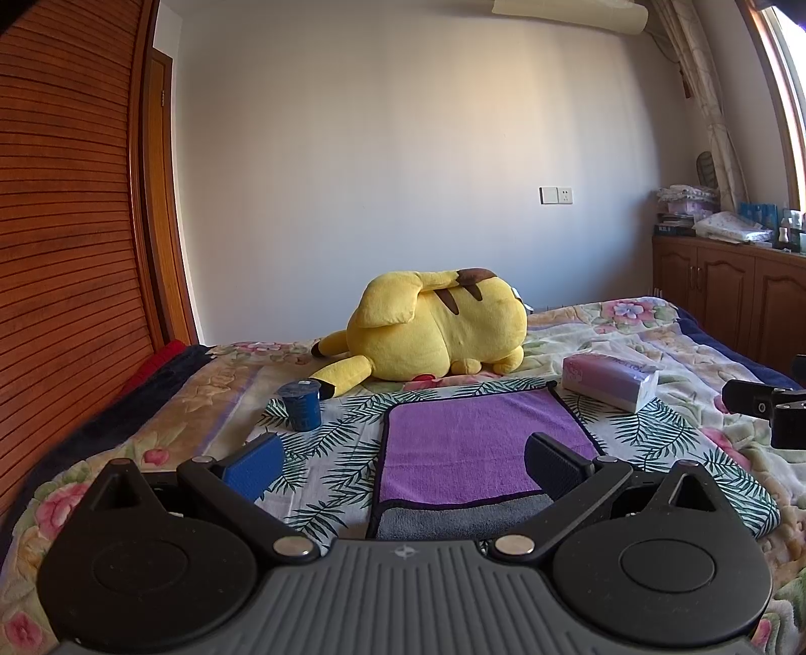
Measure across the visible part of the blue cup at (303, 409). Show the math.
Actual span ≈ 7.8 cm
Endpoints: (297, 381), (309, 431)
Apparent span = √((309 − 297)² + (431 − 381)²) = 51 px
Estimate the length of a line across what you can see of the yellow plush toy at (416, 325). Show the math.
Actual span ≈ 20.7 cm
Endpoints: (409, 271), (423, 374)
Apparent span = √((423 − 409)² + (374 − 271)²) = 104 px
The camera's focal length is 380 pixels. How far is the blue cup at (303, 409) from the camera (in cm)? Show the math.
Distance = focal length × actual span / apparent span = 380 × 7.8 / 51 = 58.1 cm
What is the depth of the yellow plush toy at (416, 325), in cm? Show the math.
Distance = focal length × actual span / apparent span = 380 × 20.7 / 104 = 75.6 cm
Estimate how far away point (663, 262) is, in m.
1.542
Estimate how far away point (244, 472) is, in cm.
10.6
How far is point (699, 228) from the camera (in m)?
1.225
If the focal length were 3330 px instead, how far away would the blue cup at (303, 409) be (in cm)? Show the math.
Distance = focal length × actual span / apparent span = 3330 × 7.8 / 51 = 509.3 cm
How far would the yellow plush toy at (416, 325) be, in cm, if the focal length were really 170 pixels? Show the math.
Distance = focal length × actual span / apparent span = 170 × 20.7 / 104 = 33.8 cm
